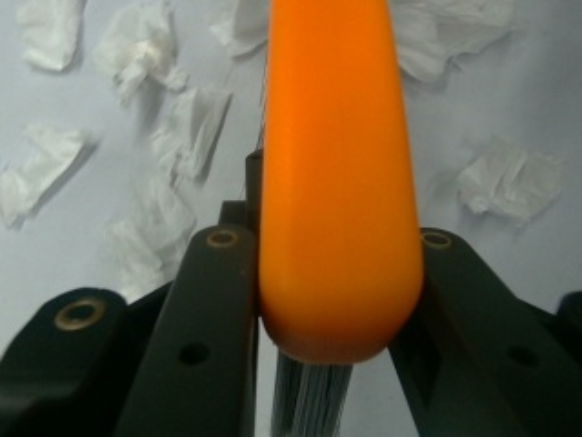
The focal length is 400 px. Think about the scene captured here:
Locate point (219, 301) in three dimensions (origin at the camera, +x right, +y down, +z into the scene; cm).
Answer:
(-1.2, 1.3, 6.4)

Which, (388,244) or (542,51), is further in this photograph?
(542,51)

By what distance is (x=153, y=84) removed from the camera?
20.2cm

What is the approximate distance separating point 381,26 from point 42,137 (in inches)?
7.73

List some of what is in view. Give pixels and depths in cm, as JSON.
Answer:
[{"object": "orange brush", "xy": [337, 172], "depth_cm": 7.0}]

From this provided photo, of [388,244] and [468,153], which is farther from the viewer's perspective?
[468,153]

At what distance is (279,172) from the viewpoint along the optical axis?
71mm

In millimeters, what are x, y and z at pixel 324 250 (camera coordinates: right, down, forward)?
(6, 5, 66)

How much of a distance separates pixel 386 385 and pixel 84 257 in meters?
0.15

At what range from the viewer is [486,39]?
184mm

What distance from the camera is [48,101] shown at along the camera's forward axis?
211mm

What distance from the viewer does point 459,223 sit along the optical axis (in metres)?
0.17

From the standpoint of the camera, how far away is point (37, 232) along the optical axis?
195 mm

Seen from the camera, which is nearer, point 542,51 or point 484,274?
point 484,274

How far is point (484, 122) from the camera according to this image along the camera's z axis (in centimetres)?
17.6

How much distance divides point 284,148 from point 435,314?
3.9 centimetres

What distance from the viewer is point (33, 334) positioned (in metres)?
0.06

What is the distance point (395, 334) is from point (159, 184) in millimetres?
149
